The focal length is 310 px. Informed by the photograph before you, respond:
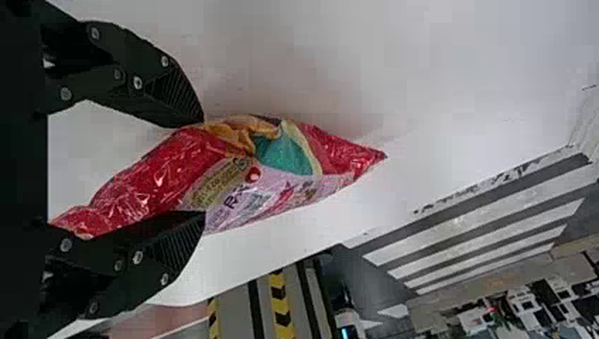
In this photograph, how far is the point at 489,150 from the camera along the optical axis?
42.3 cm

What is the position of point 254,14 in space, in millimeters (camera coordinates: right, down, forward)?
(-33, -104, 207)

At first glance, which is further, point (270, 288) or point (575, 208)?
point (575, 208)

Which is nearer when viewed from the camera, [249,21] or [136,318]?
[249,21]

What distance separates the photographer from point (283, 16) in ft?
0.695

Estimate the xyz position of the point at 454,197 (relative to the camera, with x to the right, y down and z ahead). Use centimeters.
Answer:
(117.6, 22.6, 239.9)

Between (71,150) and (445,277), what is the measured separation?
17.891ft

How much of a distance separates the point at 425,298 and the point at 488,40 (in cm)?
654.3

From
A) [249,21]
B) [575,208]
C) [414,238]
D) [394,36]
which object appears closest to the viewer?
[249,21]

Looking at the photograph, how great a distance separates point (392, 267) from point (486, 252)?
150.0cm

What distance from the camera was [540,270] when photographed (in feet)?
19.329

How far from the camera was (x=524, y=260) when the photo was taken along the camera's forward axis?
5258 millimetres

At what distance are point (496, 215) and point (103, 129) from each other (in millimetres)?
3458

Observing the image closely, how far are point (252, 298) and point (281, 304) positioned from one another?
827 millimetres

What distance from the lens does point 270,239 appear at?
49.0 centimetres

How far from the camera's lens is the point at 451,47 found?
26.7 centimetres

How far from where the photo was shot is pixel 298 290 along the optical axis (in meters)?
2.459

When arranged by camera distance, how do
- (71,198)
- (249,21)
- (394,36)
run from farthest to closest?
1. (71,198)
2. (394,36)
3. (249,21)

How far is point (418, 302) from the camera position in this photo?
5.865 meters

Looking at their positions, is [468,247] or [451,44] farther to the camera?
[468,247]

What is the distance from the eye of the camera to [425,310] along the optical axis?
5.809m

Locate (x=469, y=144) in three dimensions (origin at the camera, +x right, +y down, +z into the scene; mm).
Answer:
(217, -31, 401)

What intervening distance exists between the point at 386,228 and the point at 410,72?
245.7 cm
